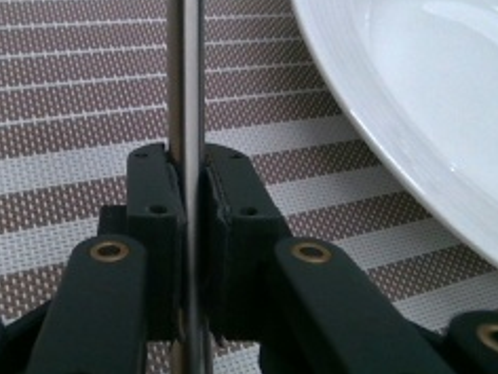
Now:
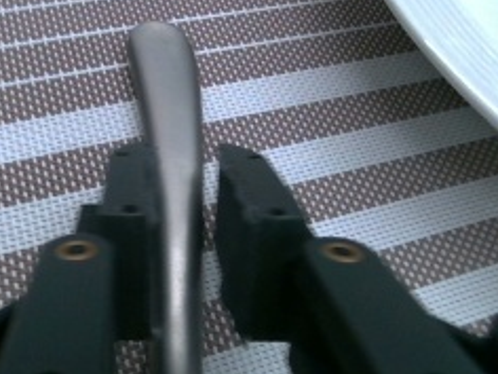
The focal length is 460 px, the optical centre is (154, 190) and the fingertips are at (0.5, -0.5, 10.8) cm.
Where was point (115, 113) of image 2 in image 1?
[93, 155]
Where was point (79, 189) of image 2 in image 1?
[60, 221]
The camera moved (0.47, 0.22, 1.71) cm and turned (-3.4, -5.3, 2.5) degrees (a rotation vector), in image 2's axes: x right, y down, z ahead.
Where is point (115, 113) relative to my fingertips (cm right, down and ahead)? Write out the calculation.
Match in image 1: (93, 155)
Lens distortion: small
With the camera's turn undone = (93, 155) rotated by (3.4, 5.3, -2.5) degrees = (134, 130)
Shift in x = 134 - 115 = 19 px
Pixels from centre = 134 - 154 = -20 px
Depth = (focal length · move right - pixels from centre · move ahead) / shift = (460 · 0.47 - (-20) · 1.71) / 19 = (216.2 - (-34.2)) / 19 = 250.4 / 19 = 13.2 cm
Right of the camera = (x - centre x) · depth / focal length = (115 - 154) · 13.2 / 460 = -1.1 cm
Down from the camera = (y - centre y) · depth / focal length = (113 - 190) · 13.2 / 460 = -2.2 cm
Offset = (right, down, depth) - fingertips = (-1.1, -2.2, 13.2) - (0.5, -0.5, 10.8) = (-1.6, -1.7, 2.4) cm
Would closing now pinch that exact spot? no
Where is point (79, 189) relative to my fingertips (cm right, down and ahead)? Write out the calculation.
Match in image 1: (60, 221)
Lens distortion: small
With the camera's turn undone = (60, 221) rotated by (3.4, 5.3, -2.5) degrees = (105, 196)
Shift in x = 105 - 79 = 26 px
Pixels from centre = 105 - 154 = -49 px
Depth = (focal length · move right - pixels from centre · move ahead) / shift = (460 · 0.47 - (-49) · 1.71) / 26 = (216.2 - (-83.79)) / 26 = 299.99 / 26 = 11.5 cm
Right of the camera = (x - centre x) · depth / focal length = (79 - 154) · 11.5 / 460 = -1.9 cm
Down from the camera = (y - centre y) · depth / focal length = (189 - 190) · 11.5 / 460 = 0.0 cm
Offset = (right, down, depth) - fingertips = (-1.9, 0.0, 11.5) - (0.5, -0.5, 10.8) = (-2.4, 0.5, 0.7) cm
Would closing now pinch that exact spot? maybe
